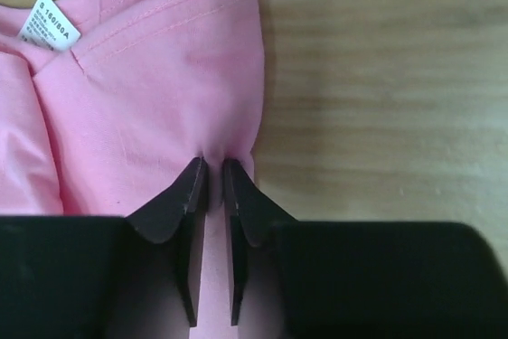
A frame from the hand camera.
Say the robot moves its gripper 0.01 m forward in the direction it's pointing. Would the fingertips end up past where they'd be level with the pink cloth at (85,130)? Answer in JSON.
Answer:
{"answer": false}
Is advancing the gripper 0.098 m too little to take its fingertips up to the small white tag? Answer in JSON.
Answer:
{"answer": false}
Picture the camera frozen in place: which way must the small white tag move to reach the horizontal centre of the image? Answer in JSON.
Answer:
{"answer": "right"}
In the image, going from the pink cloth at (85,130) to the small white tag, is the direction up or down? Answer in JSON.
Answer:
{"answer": "up"}
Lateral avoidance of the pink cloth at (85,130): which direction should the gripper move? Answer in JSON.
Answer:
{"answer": "right"}
